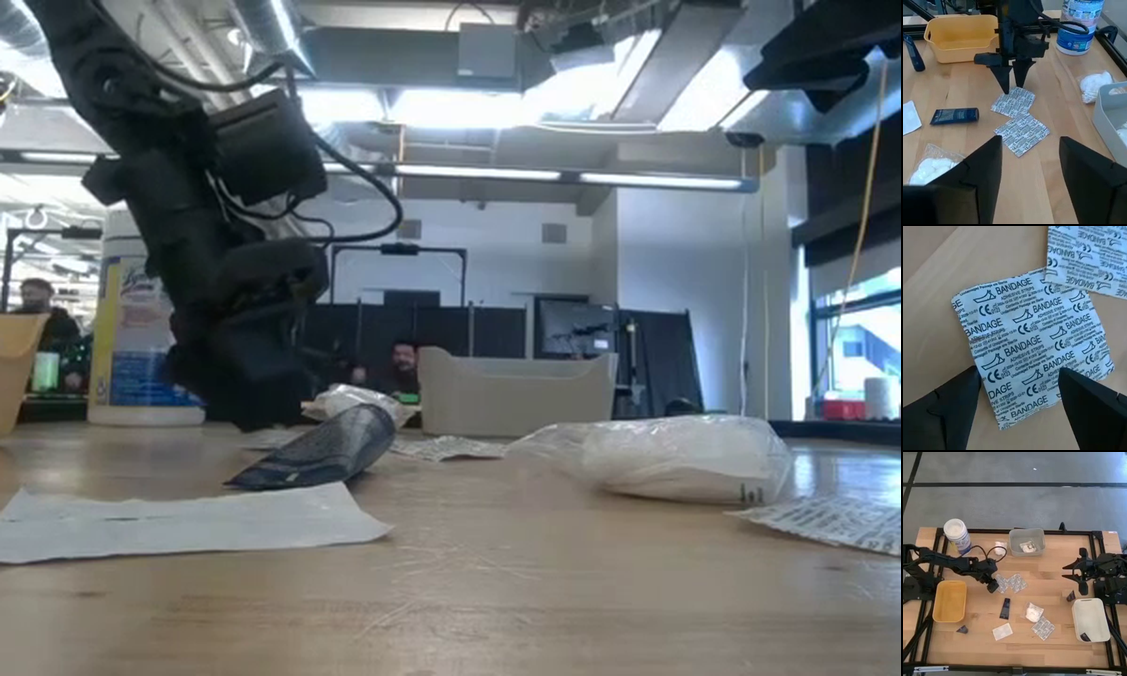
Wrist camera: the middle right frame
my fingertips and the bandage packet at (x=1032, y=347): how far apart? 0.017 metres
